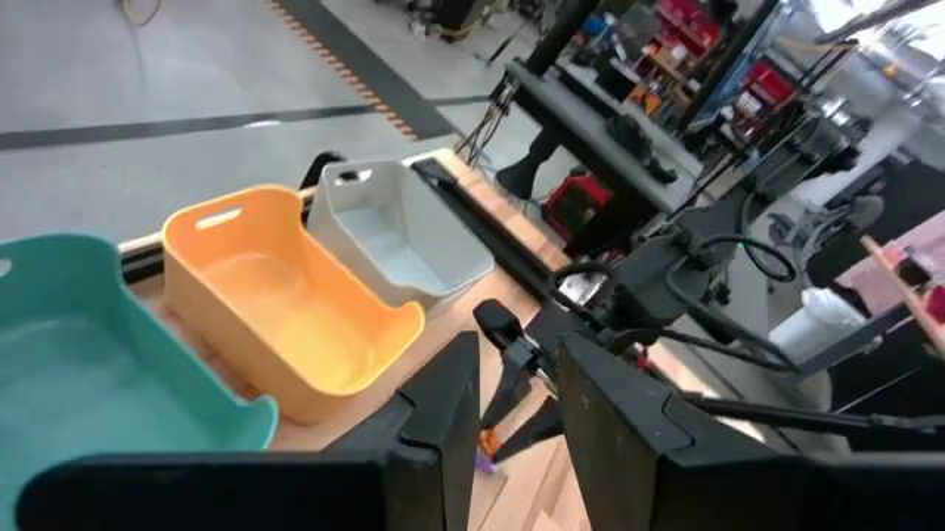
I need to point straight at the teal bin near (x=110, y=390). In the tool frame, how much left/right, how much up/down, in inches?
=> left: 10.6; down: 5.5
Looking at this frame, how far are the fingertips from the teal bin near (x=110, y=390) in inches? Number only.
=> 14.1
